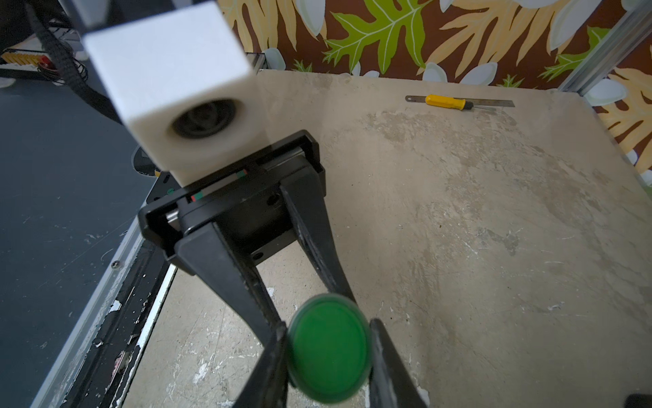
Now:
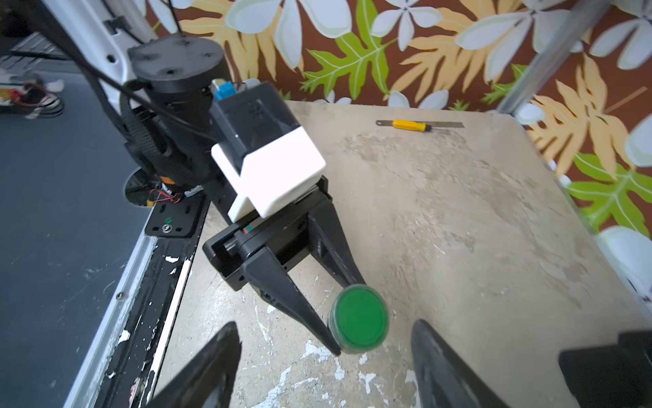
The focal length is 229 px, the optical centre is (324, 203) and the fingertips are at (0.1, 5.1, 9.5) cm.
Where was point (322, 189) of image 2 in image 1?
[311, 156]
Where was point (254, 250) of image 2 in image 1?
[195, 226]
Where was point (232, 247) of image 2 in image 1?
[175, 219]
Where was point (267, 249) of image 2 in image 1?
[213, 226]
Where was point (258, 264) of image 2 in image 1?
[197, 245]
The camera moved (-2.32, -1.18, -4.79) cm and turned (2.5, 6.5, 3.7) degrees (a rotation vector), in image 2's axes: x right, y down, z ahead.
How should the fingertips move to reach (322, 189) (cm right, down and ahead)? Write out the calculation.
In image 1: (311, 156)
Lens distortion: small
Without the rotation = (311, 156) rotated by (-2.5, -6.5, -3.7) degrees = (282, 168)
Parallax in x = 282 - 322 = -40 px
Pixels from centre = 282 - 324 = -42 px
Depth = (focal length * move right - pixels from centre * move ahead) / parallax = (229 * (-2.32) - (-42) * (-4.79)) / (-40) = (-531.28 - 201.18) / (-40) = -732.46 / (-40) = 18.3 cm
Right of the camera = (x - centre x) * depth / focal length = (322 - 324) * 18.3 / 229 = -0.2 cm
Down from the camera = (y - centre y) * depth / focal length = (189 - 203) * 18.3 / 229 = -1.1 cm
Offset = (right, down, depth) - fingertips = (-0.2, -1.1, 18.3) - (0.1, 5.1, 9.5) = (-0.3, -6.2, 8.8) cm
Is that point where the fingertips would close? no
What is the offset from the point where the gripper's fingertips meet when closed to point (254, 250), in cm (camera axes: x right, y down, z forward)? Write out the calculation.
In image 1: (195, 226)
Lens distortion: small
Without the rotation = (195, 226) rotated by (-2.5, -6.5, -3.7) degrees = (160, 248)
Parallax in x = 160 - 254 = -94 px
Pixels from centre = 160 - 324 = -164 px
Depth = (focal length * move right - pixels from centre * move ahead) / parallax = (229 * (-2.32) - (-164) * (-4.79)) / (-94) = (-531.28 - 785.56) / (-94) = -1316.84 / (-94) = 14.0 cm
Right of the camera: about -4.3 cm
Down from the camera: about 2.7 cm
Offset = (right, down, depth) - fingertips = (-4.3, 2.7, 14.0) - (0.1, 5.1, 9.5) = (-4.4, -2.4, 4.5) cm
Is that point where the fingertips would close? no
